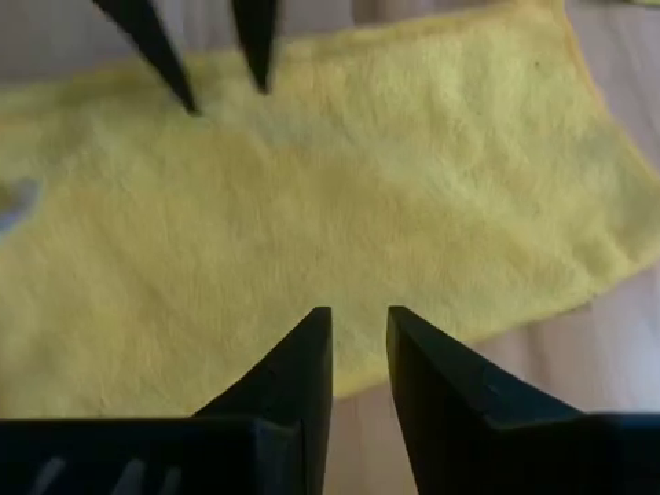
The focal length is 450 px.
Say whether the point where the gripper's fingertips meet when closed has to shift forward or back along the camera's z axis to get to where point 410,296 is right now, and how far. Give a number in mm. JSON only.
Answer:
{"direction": "forward", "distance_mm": 76}

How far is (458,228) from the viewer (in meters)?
0.197

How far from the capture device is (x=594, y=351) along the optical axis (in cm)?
20.1

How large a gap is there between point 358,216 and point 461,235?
0.047 metres

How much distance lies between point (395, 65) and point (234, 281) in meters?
0.124

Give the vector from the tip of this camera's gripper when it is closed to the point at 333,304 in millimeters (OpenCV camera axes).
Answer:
(-7, 4, 67)

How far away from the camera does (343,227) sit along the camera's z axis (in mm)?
185

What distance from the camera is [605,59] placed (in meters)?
0.241

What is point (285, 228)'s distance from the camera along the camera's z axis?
17.9cm

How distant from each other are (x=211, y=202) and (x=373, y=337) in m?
0.083

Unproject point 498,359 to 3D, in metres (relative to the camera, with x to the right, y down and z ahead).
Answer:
(0.071, 0.047, 0.189)

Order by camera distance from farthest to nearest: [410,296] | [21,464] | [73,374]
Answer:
1. [410,296]
2. [73,374]
3. [21,464]

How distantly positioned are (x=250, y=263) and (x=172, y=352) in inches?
1.71

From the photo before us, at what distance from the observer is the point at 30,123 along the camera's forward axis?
164mm

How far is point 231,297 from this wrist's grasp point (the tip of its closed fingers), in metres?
0.074

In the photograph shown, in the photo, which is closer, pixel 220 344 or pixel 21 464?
pixel 21 464

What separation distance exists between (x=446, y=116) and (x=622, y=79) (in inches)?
4.40

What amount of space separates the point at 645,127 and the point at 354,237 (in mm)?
176

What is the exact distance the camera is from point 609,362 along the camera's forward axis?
0.201 metres

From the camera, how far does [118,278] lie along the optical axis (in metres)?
0.160

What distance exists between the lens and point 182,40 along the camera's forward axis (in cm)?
18.5

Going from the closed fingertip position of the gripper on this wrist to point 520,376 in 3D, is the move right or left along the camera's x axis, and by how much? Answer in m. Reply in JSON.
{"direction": "right", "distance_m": 0.072}

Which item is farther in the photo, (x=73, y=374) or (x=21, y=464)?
(x=73, y=374)

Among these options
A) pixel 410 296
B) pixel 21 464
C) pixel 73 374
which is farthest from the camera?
pixel 410 296

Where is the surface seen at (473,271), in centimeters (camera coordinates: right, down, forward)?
(6.2, 1.0, 19.4)

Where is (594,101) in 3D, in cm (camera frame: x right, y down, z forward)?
(13.7, -7.6, 23.3)
